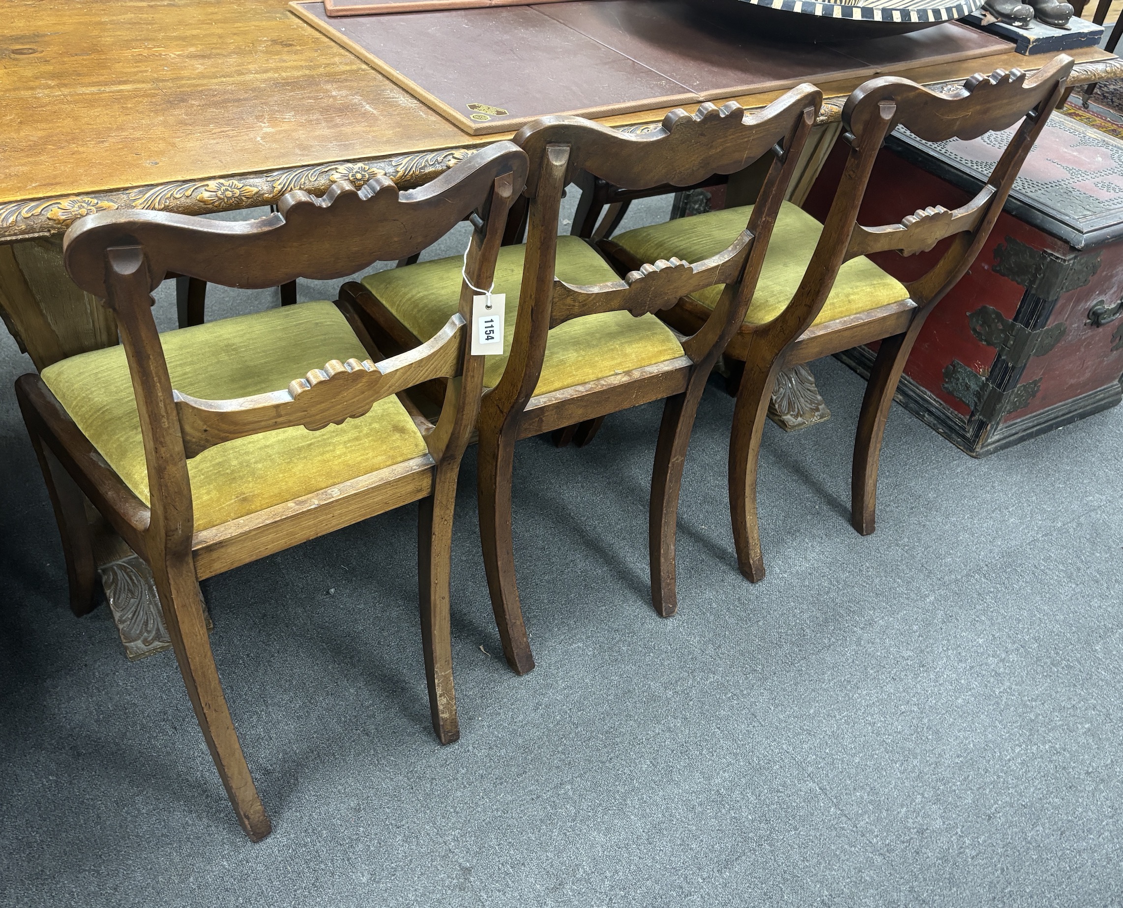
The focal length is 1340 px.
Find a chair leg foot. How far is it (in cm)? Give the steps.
Location: (208, 690)
Edge pixels: (165, 562), (257, 841)
Size in pixels = sqrt((257 - 165)**2 + (841 - 562)**2) = 294 px
Physical size ~ 36.2 cm
Depth = focal length * physical size / size in pixels = 1340 * 36.2 / 294 = 165.0 cm
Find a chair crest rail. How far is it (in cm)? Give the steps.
Location: (295, 229)
Edge pixels: (66, 266), (521, 182)
Size in pixels = sqrt((521 - 66)**2 + (266 - 182)**2) = 463 px
Physical size ~ 45.8 cm
Depth = focal length * physical size / size in pixels = 1340 * 45.8 / 463 = 132.6 cm
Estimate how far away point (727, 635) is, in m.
2.160
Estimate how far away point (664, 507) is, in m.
2.113
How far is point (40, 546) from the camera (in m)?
2.126
